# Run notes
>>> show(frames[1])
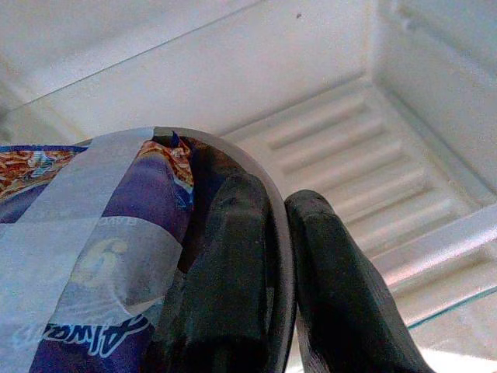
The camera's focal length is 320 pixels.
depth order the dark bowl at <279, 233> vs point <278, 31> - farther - point <278, 31>
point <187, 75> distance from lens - 0.267 metres
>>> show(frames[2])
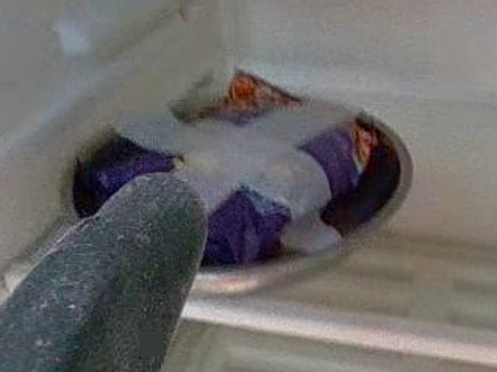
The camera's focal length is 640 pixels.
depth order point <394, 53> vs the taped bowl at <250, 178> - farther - point <394, 53>
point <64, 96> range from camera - 0.327 metres
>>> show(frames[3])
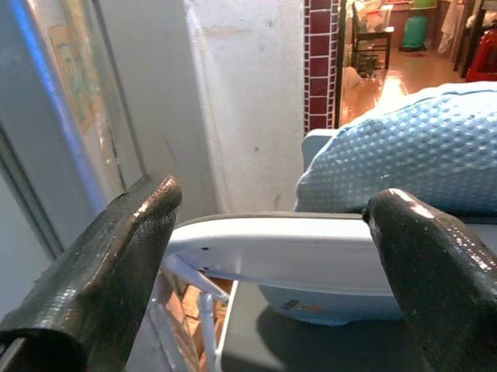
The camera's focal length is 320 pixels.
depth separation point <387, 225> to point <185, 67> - 0.707 metres
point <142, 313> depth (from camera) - 0.076 metres
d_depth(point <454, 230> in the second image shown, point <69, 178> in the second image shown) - 0.146 metres
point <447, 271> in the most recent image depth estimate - 0.066 metres
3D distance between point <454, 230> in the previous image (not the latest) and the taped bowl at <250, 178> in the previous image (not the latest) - 0.263 metres
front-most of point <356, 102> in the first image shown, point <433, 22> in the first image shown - point <433, 22> in the first image shown
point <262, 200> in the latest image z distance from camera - 1.037 metres
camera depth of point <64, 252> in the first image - 0.086 metres
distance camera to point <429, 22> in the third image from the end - 0.268 metres
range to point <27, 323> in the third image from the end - 0.073 metres
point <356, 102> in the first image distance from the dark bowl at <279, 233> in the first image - 0.288 metres
